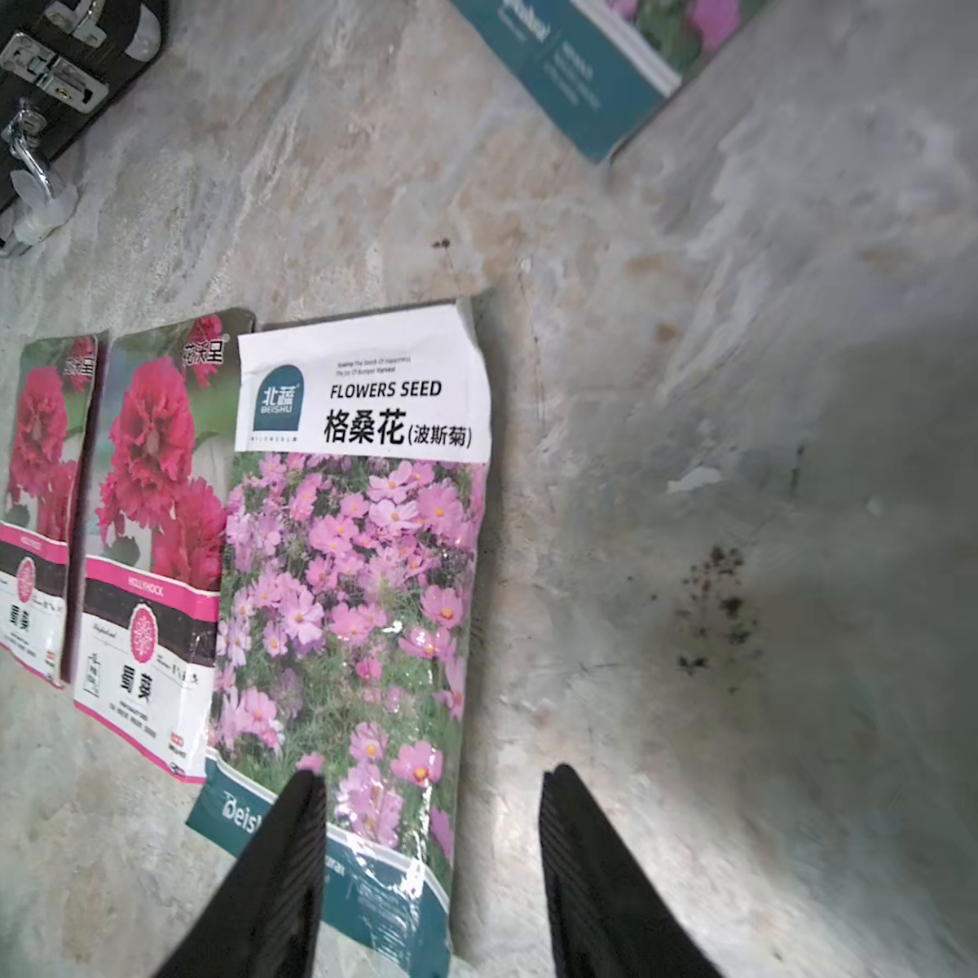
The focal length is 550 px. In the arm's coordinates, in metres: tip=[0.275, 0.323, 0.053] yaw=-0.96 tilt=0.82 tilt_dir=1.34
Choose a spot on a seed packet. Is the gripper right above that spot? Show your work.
Seed packet: pixel (359, 466)
Where the gripper would land: (545, 723)
Offset right in the picture ≈ -0.057 m
Offset up in the picture ≈ 0.064 m
Picture right, in the arm's axes = (cos(yaw), sin(yaw)) = (cos(-0.96), sin(-0.96)) = (0.574, -0.819)
Picture up, in the arm's axes = (-sin(yaw), cos(yaw)) = (0.819, 0.574)
Move = offset right · picture right + offset up · picture up = -0.057 · (0.574, -0.819) + 0.064 · (0.819, 0.574) = (0.020, 0.083) m
Goal = tip + move = (0.275, 0.323) + (0.020, 0.083) = (0.295, 0.406) m
Length of the move = √(0.020² + 0.083²) = 0.085 m
Lined up (within 0.02 m)? 0.085 ≥ 0.02, so no
